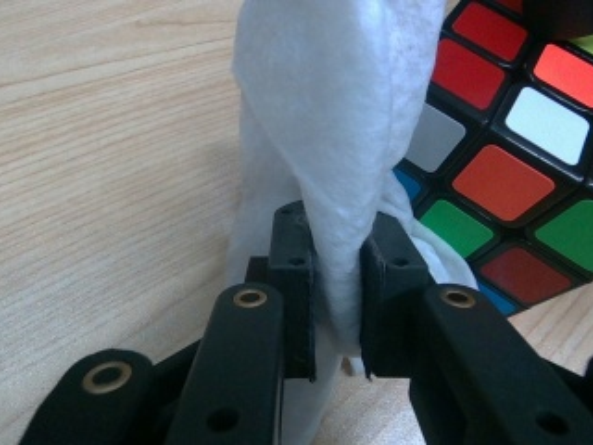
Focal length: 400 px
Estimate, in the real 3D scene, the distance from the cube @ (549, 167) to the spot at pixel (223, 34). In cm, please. 12.5
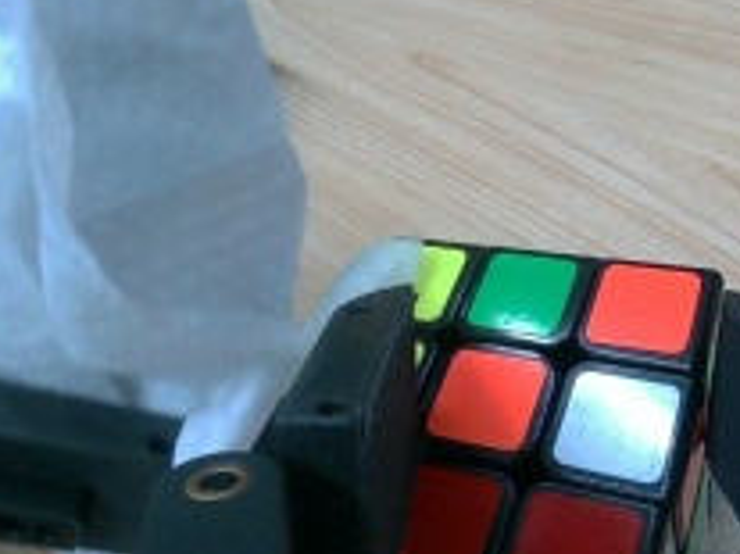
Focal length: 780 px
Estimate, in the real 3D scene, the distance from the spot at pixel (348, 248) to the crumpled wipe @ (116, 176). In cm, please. 13.4
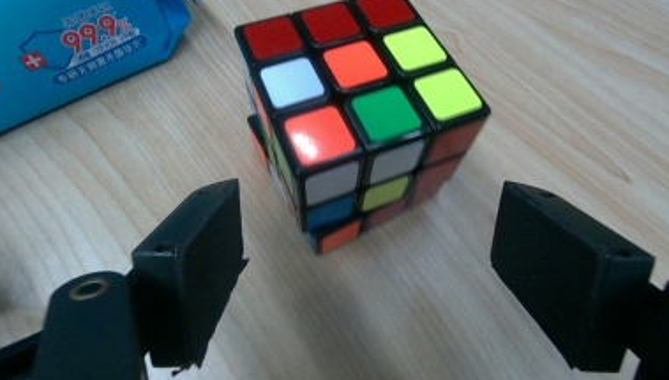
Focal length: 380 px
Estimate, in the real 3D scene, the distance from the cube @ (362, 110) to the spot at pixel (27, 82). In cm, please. 13.3
